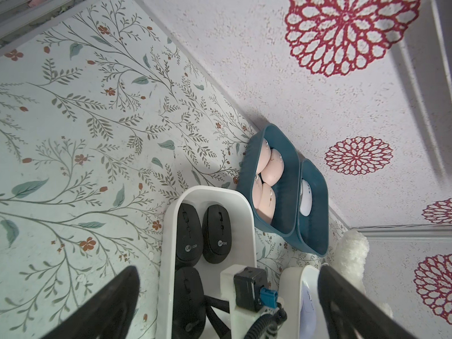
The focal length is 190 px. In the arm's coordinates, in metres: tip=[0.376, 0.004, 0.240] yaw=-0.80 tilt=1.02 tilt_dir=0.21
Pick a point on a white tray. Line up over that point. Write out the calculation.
White tray: pixel (234, 205)
Spot straight below the gripper: (120, 253)
Offset right in the image ~ 0.180 m
Offset up in the image ~ 0.076 m
Image right, in the arm's axes = (cos(yaw), sin(yaw)) = (cos(-0.80), sin(-0.80)) = (0.697, -0.717)
Image up, in the arm's axes = (-sin(yaw), cos(yaw)) = (0.717, 0.697)
Move = offset right * image right + offset up * image up = 0.180 * (0.697, -0.717) + 0.076 * (0.717, 0.697) = (0.180, -0.076) m
Target = tip + move = (0.376, 0.004) + (0.180, -0.076) = (0.556, -0.072) m
Length of the move = sqrt(0.180**2 + (-0.076)**2) = 0.195 m
Lined up before the move (within 0.02 m)? 0.195 >= 0.02, so no
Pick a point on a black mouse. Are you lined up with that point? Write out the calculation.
Black mouse: pixel (217, 225)
Spot straight below the gripper: (120, 253)
Offset right in the image ~ 0.145 m
Offset up in the image ~ 0.040 m
Image right, in the arm's axes = (cos(yaw), sin(yaw)) = (cos(-0.80), sin(-0.80)) = (0.697, -0.717)
Image up, in the arm's axes = (-sin(yaw), cos(yaw)) = (0.717, 0.697)
Move = offset right * image right + offset up * image up = 0.145 * (0.697, -0.717) + 0.040 * (0.717, 0.697) = (0.130, -0.076) m
Target = tip + move = (0.376, 0.004) + (0.130, -0.076) = (0.506, -0.072) m
Length of the move = sqrt(0.130**2 + (-0.076)**2) = 0.151 m
Lined up (within 0.02 m)? 0.151 >= 0.02, so no
